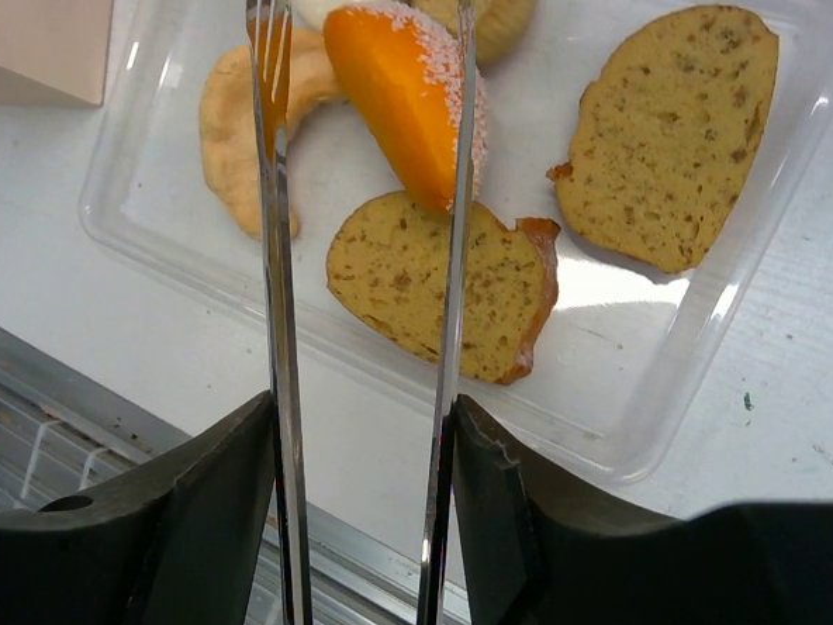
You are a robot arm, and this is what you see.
the glossy orange oval roll at x=394, y=57 lateral position vs fingertips: Right: 0.8 centimeters
the glossy orange oval roll at x=394, y=57 depth along approach from fingertips: 16.4 centimeters
